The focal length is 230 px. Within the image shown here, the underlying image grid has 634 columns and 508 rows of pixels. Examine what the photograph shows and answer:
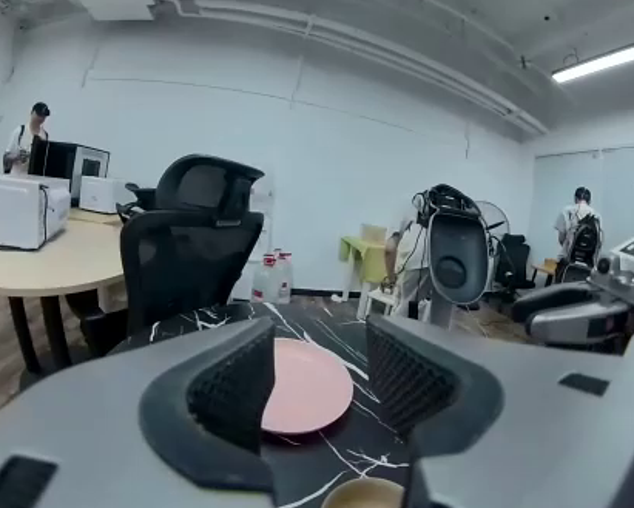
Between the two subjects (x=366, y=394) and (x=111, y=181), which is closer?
(x=366, y=394)

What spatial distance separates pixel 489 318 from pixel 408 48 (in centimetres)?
324.5

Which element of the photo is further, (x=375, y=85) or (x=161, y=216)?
(x=375, y=85)

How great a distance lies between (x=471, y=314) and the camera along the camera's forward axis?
2.67 meters

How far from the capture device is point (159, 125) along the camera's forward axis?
6.283 feet

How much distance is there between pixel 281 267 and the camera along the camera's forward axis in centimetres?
219.1

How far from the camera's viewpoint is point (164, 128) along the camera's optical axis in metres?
1.93

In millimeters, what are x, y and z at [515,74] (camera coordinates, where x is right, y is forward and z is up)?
(2849, 2044, 2354)

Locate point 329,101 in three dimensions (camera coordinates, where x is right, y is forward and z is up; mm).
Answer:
(139, 2203, 1668)

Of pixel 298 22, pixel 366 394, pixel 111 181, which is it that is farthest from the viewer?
pixel 298 22

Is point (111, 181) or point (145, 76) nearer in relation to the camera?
point (111, 181)

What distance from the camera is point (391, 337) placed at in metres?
0.09

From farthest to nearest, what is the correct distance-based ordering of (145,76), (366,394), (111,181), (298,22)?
(145,76) → (298,22) → (111,181) → (366,394)

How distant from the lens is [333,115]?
2.25m

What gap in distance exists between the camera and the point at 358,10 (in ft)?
5.71

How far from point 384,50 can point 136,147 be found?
282.8 centimetres

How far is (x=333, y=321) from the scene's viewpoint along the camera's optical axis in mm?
741

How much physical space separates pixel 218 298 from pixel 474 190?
345.7 centimetres

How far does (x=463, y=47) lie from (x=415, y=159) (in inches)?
71.82

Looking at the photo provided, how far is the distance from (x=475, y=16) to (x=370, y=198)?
2.83m

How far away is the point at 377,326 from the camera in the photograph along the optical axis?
0.10 m

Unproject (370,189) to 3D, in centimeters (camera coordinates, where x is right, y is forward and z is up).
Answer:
(61.7, 252.7, 72.4)

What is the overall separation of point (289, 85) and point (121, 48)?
7.031 feet
